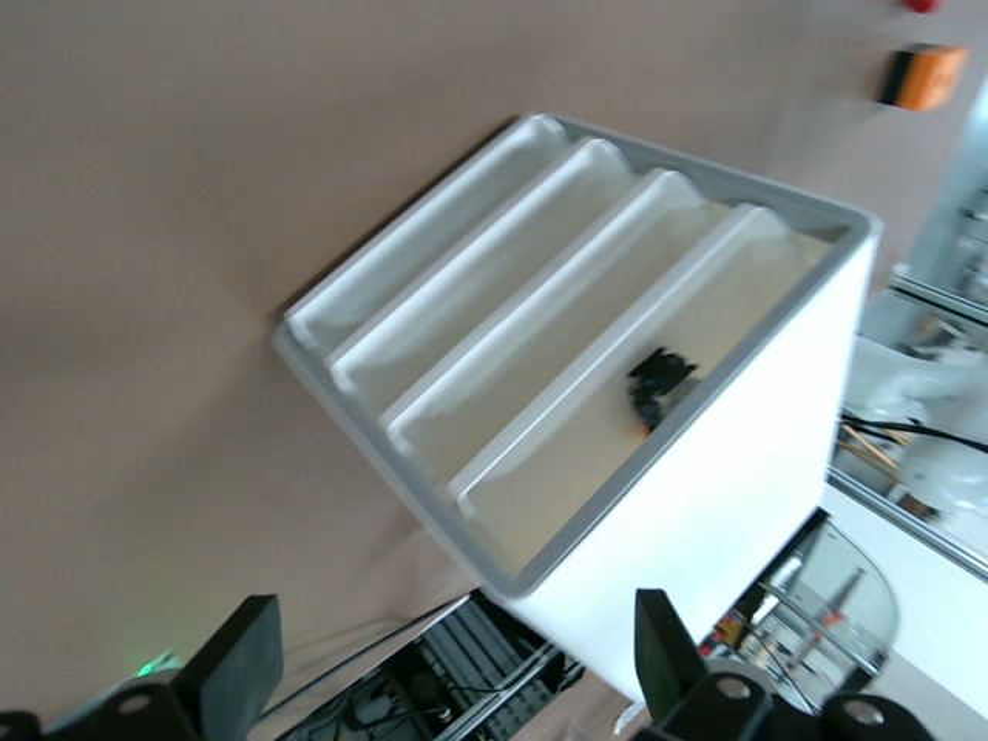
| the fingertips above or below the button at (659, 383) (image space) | below |
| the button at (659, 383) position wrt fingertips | right by 11 centimeters, up by 4 centimeters, forward by 20 centimeters |
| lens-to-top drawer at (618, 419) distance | 37 centimeters |
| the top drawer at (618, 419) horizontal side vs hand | right |
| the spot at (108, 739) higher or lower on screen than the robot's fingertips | lower |
